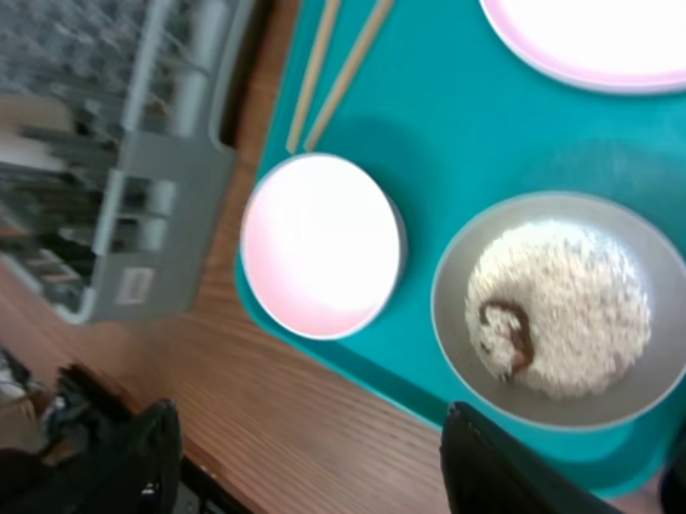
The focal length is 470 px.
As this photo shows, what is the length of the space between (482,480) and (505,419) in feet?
0.810

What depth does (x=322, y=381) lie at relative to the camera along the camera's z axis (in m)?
0.367

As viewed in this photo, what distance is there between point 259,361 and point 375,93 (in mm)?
236

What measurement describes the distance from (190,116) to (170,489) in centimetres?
30.5

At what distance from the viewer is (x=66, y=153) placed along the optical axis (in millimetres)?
424

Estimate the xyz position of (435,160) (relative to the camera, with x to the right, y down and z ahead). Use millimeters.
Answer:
(60, -63, 310)

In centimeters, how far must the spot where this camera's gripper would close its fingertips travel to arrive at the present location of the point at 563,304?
21.5

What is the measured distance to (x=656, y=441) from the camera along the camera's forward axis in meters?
0.256

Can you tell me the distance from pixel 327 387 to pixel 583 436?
0.571 feet

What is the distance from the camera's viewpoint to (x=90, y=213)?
450 millimetres

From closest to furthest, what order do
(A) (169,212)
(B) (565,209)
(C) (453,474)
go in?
(C) (453,474) → (B) (565,209) → (A) (169,212)

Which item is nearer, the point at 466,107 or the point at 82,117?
the point at 466,107

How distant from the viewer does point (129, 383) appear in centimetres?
48.3

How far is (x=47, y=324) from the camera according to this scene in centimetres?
55.4

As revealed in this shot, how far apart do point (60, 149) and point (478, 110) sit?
37.8cm

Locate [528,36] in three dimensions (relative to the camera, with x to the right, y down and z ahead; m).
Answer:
(0.104, -0.125, 0.269)

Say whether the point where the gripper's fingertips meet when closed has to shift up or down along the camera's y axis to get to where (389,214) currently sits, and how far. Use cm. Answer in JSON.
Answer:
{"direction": "up", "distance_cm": 5.9}

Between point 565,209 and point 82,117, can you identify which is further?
point 82,117

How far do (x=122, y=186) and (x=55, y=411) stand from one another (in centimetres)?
33.5

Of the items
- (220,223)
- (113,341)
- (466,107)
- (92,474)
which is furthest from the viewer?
(113,341)

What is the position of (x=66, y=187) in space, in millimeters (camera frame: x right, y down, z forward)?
(-284, -71, 454)

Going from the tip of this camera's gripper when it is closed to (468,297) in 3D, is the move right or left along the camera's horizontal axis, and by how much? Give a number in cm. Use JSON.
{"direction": "right", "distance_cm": 8.2}

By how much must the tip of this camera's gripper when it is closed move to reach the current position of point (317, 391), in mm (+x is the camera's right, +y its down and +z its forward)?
(-13, 73, 274)

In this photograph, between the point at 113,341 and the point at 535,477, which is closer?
the point at 535,477

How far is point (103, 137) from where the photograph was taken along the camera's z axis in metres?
0.438

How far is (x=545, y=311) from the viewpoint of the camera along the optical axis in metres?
0.269

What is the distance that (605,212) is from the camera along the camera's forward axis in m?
0.252
